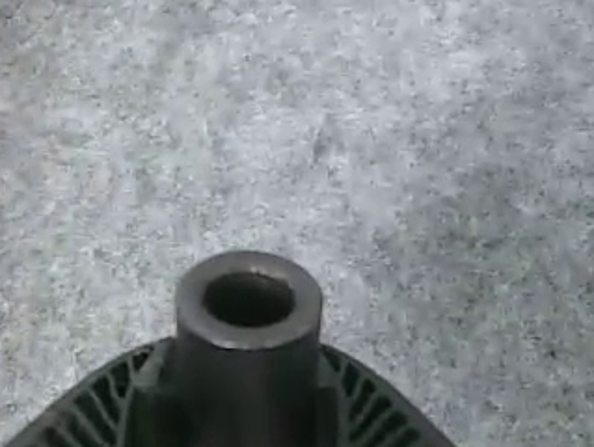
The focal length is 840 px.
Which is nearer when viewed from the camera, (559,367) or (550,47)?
(559,367)

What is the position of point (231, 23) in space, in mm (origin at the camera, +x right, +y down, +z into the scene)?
(-20, -60, 253)

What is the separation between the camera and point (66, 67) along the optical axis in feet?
0.85

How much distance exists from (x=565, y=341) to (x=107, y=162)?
13.4 centimetres

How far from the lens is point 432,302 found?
8.47 inches

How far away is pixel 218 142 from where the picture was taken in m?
0.24

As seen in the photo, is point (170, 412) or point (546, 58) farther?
point (546, 58)

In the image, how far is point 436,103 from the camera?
0.23 m

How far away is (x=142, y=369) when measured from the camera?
12.2 cm

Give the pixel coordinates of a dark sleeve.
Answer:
[248, 319]

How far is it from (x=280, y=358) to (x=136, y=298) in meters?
0.13

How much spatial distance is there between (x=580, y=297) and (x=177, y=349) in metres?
0.13

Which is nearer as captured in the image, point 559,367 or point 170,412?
point 170,412

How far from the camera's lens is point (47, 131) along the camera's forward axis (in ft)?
0.83

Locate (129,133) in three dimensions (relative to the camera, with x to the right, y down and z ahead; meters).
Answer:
(-0.049, -0.027, 0.247)

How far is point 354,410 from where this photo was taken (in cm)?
11.6

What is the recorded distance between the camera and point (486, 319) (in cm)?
21.1

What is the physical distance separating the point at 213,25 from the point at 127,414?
166mm
